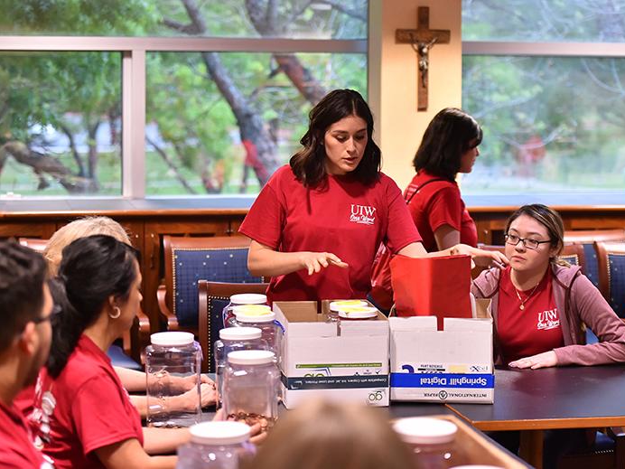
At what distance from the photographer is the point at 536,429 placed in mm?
2542

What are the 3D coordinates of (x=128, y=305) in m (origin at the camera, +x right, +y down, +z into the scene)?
(-0.41, 0.16, 2.17)

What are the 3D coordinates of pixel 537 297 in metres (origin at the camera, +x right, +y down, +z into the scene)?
(0.76, 0.21, 3.27)

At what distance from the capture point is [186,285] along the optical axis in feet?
14.9

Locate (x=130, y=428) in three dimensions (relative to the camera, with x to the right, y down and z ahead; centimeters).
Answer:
(-38, 41, 205)

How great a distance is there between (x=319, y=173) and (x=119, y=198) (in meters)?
2.94

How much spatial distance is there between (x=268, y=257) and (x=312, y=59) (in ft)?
10.4

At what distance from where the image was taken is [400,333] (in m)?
2.65

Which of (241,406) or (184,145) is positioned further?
(184,145)

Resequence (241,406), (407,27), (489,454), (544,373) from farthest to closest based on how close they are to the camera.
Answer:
(407,27) → (544,373) → (241,406) → (489,454)

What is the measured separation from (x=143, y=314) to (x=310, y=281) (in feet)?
5.35

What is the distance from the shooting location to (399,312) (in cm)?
289

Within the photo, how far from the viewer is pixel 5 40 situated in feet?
18.6

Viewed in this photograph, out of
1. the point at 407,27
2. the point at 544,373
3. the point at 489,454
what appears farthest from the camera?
the point at 407,27

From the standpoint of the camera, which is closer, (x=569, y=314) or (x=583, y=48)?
(x=569, y=314)

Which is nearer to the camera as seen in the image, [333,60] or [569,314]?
[569,314]

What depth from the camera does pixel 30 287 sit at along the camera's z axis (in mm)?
1643

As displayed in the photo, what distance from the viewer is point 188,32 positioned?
5918mm

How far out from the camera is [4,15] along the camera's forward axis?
5.68 metres

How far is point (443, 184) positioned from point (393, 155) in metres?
1.70

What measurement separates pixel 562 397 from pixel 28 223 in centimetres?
340

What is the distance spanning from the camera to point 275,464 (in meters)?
0.94

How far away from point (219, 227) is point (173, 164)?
778mm
